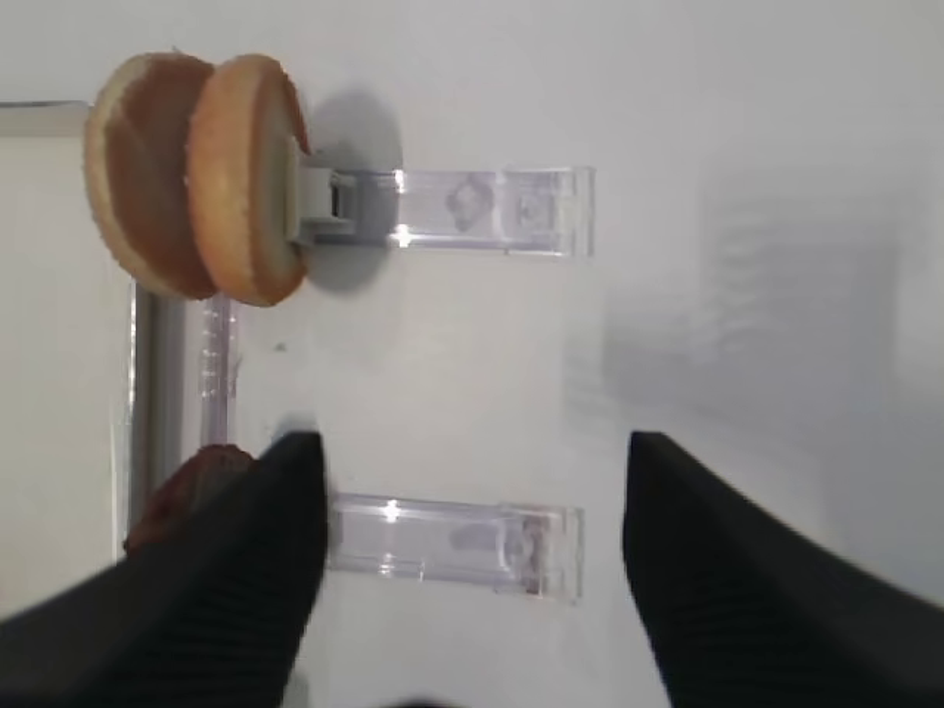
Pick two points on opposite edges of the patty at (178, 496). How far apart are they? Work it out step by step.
True size: about 5.5 cm
Edge pixels: (124, 543), (236, 447)
Size in pixels = sqrt((236 - 124)^2 + (543 - 447)^2) = 148 px
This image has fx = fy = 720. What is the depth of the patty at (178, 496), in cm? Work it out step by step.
Depth = focal length * true size / size in pixels = 720 * 5.5 / 148 = 26.8 cm
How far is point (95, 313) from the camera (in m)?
0.34
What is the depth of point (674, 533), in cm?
9.7
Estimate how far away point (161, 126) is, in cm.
25.5
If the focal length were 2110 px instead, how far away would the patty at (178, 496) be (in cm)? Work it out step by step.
Depth = focal length * true size / size in pixels = 2110 * 5.5 / 148 = 78.4 cm
